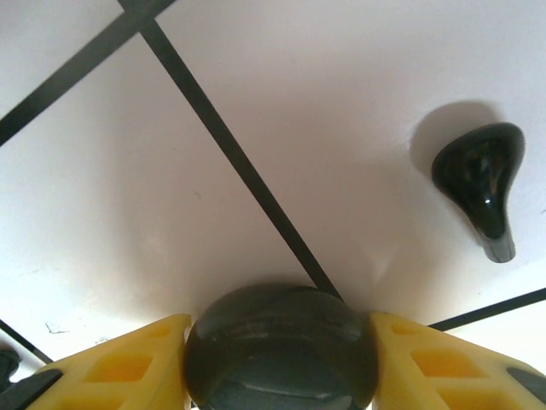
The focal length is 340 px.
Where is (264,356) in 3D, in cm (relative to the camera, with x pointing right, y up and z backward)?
(-0.2, -3.3, -7.4)

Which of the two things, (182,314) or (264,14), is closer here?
(264,14)

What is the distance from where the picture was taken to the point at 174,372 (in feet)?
0.238

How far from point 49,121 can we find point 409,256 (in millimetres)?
88

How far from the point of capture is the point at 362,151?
70 mm

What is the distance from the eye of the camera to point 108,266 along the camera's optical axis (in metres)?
0.091

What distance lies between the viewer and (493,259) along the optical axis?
7.3 cm

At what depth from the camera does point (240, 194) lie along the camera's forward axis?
0.253 ft

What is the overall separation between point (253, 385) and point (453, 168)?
0.062m

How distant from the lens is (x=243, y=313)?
0.078 meters

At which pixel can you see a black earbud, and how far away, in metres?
[482, 184], 0.061 metres

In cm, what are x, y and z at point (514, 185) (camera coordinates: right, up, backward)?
(5.1, 0.5, -7.0)

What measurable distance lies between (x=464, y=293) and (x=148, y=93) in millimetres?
88

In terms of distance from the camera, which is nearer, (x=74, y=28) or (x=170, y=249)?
(x=74, y=28)

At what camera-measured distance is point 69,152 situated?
0.249 feet

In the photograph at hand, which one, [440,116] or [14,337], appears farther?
[14,337]

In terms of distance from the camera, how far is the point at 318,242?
82mm
